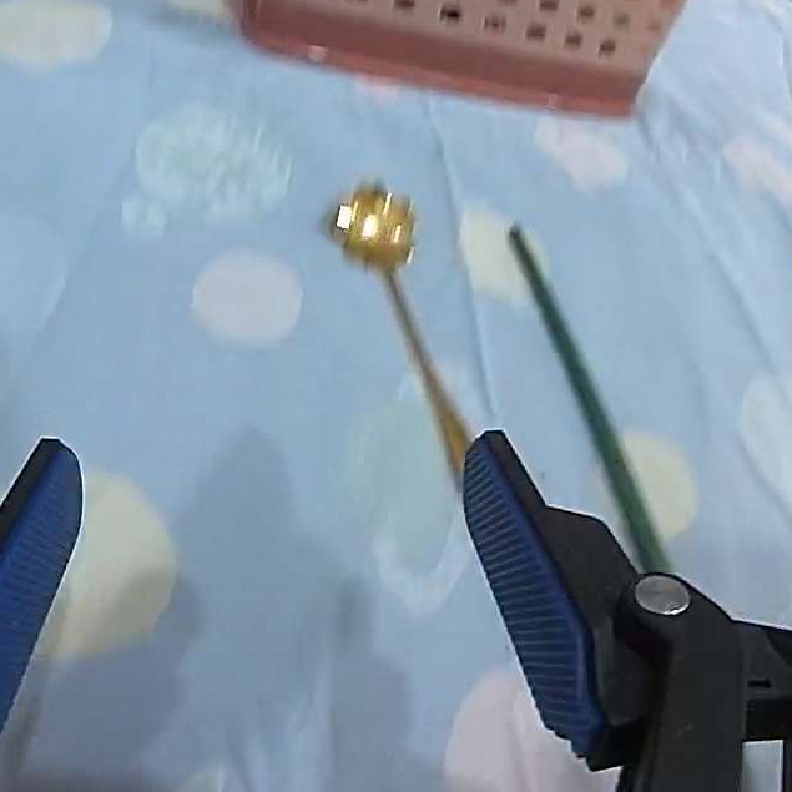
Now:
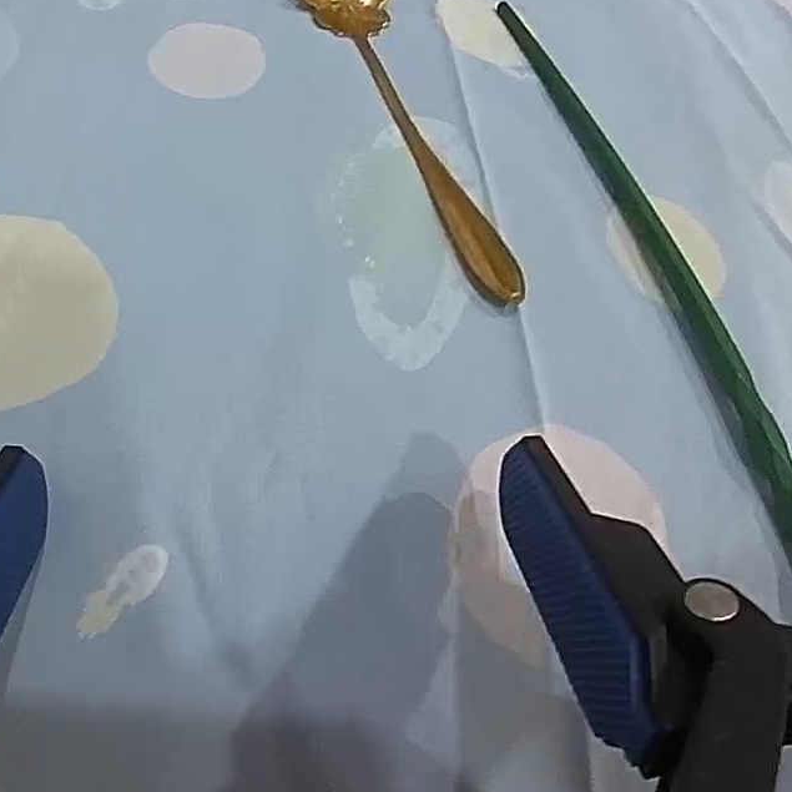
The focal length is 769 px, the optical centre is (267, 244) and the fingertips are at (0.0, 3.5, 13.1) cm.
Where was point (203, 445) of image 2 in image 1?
[251, 687]
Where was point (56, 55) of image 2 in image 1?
[103, 289]
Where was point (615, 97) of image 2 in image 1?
[610, 329]
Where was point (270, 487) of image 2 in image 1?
[306, 721]
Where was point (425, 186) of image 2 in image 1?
[441, 438]
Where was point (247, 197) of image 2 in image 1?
[286, 456]
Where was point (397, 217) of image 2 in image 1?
[414, 472]
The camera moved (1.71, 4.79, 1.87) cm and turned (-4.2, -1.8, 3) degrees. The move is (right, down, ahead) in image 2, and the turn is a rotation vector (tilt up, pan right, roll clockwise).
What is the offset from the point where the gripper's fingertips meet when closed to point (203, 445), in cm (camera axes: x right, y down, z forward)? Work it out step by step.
Same point in image 1: (251, 687)
Lens distortion: too large to triangulate
Depth by eye ≈ 13.1 cm
Right of the camera = (x − centre x) × depth ÷ focal length = (203 − 267) × 13.1 ÷ 769 = -1.1 cm
Down from the camera = (y − centre y) × depth ÷ focal length = (445 − 244) × 13.1 ÷ 769 = 3.4 cm
Offset = (right, down, depth) − fingertips = (-1.1, 3.4, 13.1) − (0.0, 3.5, 13.1) = (-1.1, -0.1, 0.0) cm
Between the fingers? yes
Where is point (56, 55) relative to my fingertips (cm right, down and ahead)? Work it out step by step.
Same point in image 1: (103, 289)
Lens distortion: small
Without the rotation = (103, 289) rotated by (4.2, 1.8, -3) degrees = (129, 240)
Shift in y = 240 − 55 = 185 px
Pixels from centre = 240 − 244 = -4 px
Depth = (focal length × move down − pixels from centre × move ahead) ÷ shift = (769 × 4.79 − (-4) × 1.87) ÷ 185 = (3683.51 − (-7.48)) ÷ 185 = 3690.99 ÷ 185 = 20.0 cm
Right of the camera ≈ -5.7 cm
Down from the camera ≈ -5.1 cm
Offset = (right, down, depth) − fingertips = (-5.7, -5.1, 20.0) − (0.0, 3.5, 13.1) = (-5.7, -8.6, 6.9) cm
Between the fingers? no
